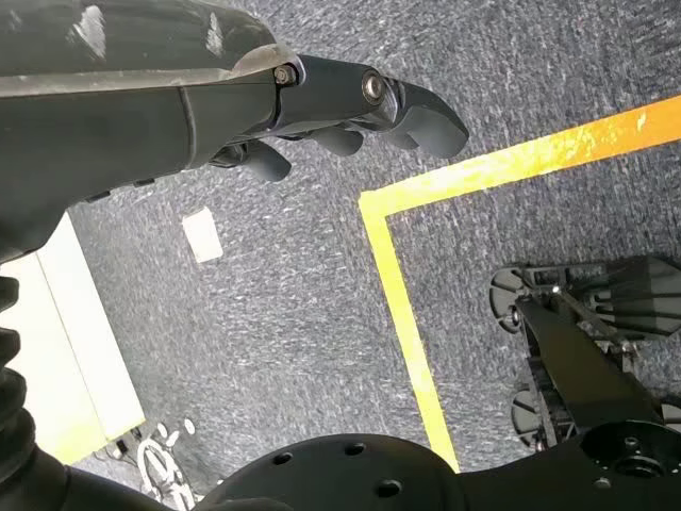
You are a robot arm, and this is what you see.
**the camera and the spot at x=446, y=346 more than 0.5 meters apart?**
Yes

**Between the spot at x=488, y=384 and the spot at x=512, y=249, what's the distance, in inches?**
Approximately 8.7 inches

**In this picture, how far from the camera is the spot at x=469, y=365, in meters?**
Approximately 0.749 meters

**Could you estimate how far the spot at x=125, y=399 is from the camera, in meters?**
Approximately 1.641 meters

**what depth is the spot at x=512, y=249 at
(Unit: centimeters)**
Approximately 67.9 centimeters

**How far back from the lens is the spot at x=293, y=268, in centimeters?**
Approximately 97.6 centimeters

